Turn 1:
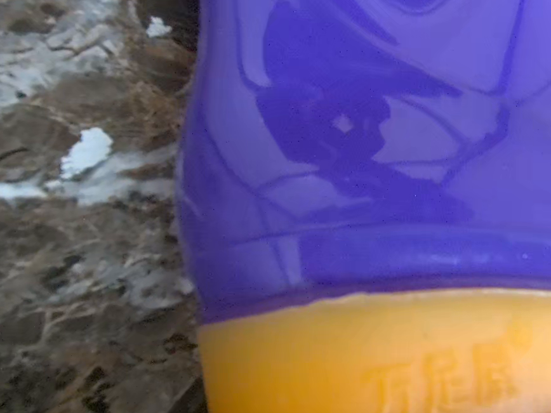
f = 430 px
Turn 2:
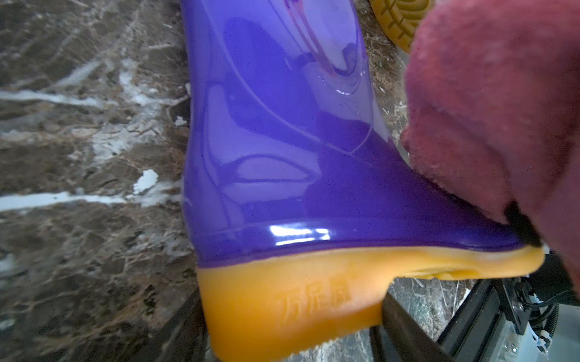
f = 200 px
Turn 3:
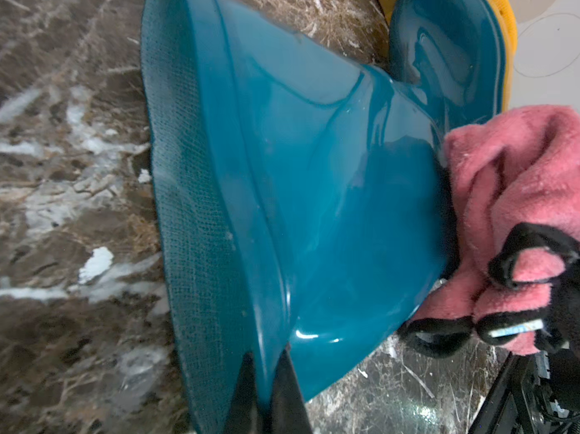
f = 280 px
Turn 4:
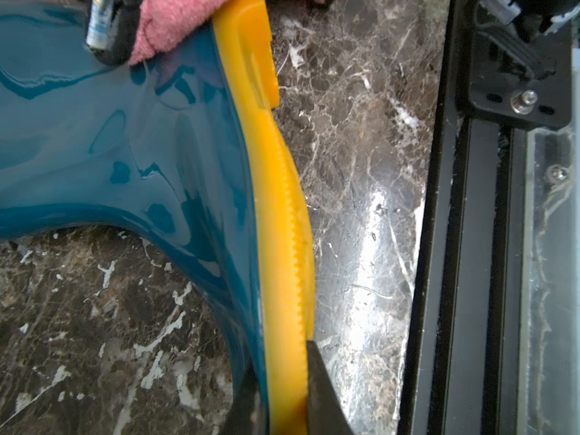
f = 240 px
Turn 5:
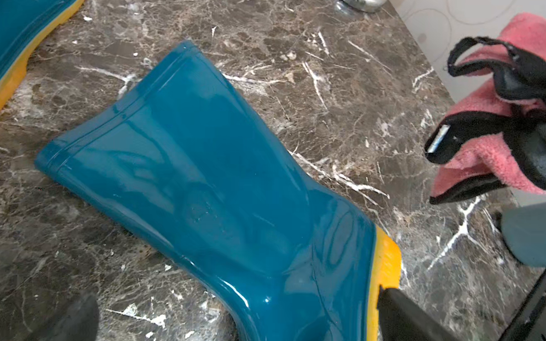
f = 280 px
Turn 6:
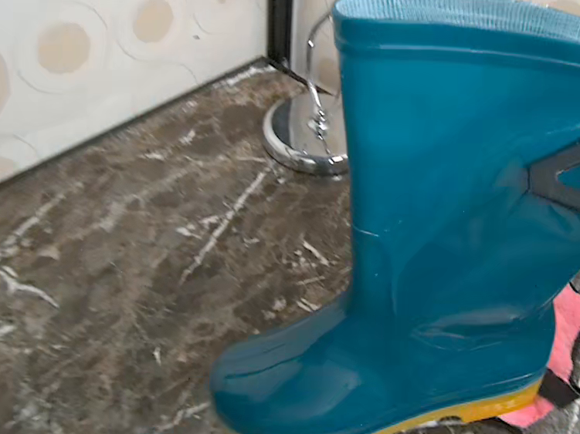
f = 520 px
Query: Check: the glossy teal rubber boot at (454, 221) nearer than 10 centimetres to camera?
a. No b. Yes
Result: a. No
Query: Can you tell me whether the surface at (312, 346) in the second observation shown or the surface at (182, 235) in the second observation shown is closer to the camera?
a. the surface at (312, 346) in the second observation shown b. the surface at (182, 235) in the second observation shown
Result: a. the surface at (312, 346) in the second observation shown
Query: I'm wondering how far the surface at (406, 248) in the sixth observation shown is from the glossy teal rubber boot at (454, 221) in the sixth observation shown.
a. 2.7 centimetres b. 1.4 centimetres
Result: a. 2.7 centimetres
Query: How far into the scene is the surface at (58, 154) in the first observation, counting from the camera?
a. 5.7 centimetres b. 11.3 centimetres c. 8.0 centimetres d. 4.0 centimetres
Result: b. 11.3 centimetres
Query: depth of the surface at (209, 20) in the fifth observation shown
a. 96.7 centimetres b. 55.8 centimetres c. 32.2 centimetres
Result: c. 32.2 centimetres
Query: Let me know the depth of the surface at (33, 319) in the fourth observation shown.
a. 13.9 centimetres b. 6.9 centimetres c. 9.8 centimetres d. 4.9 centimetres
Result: a. 13.9 centimetres
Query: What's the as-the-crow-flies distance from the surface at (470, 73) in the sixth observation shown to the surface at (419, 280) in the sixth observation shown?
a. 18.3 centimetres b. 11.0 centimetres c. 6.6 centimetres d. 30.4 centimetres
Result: b. 11.0 centimetres
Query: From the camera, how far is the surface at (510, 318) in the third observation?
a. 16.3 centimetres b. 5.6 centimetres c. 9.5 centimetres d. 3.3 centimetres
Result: a. 16.3 centimetres
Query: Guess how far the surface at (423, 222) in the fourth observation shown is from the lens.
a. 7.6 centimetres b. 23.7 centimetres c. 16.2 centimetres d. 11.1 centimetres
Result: c. 16.2 centimetres
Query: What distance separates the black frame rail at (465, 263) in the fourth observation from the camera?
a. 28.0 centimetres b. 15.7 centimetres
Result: b. 15.7 centimetres
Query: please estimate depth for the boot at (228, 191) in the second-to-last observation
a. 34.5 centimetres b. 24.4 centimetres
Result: b. 24.4 centimetres
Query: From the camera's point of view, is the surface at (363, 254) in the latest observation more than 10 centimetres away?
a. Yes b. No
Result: a. Yes
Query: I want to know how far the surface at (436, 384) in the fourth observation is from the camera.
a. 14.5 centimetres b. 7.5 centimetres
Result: a. 14.5 centimetres
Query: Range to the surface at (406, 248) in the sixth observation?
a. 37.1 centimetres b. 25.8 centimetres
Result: b. 25.8 centimetres
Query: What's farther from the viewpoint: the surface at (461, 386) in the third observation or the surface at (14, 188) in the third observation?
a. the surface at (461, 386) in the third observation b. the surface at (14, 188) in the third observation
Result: a. the surface at (461, 386) in the third observation
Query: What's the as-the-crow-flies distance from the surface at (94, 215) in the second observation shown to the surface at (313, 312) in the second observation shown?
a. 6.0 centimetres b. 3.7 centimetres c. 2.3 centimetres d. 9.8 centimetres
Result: d. 9.8 centimetres
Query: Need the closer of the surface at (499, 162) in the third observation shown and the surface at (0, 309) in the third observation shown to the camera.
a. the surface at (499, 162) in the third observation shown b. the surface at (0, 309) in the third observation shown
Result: b. the surface at (0, 309) in the third observation shown
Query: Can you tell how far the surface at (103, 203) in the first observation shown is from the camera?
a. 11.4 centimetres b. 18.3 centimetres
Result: a. 11.4 centimetres
